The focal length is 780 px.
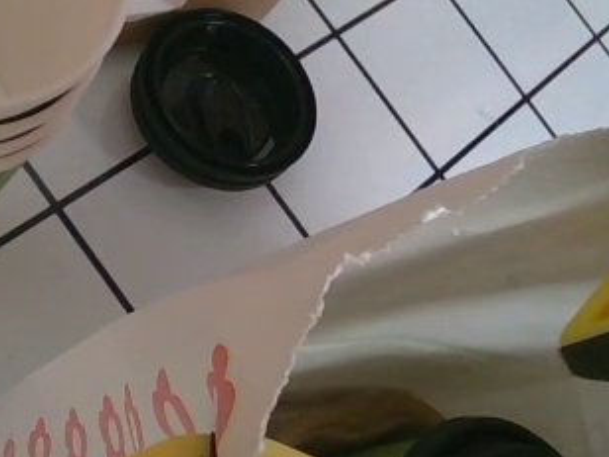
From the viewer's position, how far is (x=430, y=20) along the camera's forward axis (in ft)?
1.626

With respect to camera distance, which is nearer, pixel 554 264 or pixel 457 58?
pixel 554 264

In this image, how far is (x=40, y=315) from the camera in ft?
1.064

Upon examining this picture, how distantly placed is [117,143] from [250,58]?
79 mm

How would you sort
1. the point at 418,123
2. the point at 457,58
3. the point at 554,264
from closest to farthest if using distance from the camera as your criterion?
the point at 554,264
the point at 418,123
the point at 457,58

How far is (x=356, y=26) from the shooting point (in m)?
0.464

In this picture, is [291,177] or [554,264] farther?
[291,177]

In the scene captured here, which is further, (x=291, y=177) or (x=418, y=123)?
(x=418, y=123)

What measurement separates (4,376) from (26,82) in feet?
0.397

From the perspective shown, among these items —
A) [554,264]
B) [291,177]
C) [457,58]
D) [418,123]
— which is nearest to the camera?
[554,264]

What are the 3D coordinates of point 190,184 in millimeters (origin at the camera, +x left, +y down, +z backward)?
(56, -21, -378)

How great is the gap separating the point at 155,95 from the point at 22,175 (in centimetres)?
6.9

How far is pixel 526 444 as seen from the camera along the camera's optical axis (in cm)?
26.7

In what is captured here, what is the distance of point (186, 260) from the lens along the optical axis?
14.41 inches

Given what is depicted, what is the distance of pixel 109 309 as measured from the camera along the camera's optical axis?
34.0 centimetres

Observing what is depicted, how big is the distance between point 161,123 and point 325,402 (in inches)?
5.51

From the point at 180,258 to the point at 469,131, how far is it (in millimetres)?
209

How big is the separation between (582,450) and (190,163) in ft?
0.632

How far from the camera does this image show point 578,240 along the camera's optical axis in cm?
19.3

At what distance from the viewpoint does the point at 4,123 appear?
0.657 ft

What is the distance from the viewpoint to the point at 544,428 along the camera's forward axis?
0.984 ft

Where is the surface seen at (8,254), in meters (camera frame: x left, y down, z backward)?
(0.127, 0.011, -0.324)

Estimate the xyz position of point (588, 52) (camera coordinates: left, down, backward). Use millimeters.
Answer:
(-196, -123, -564)
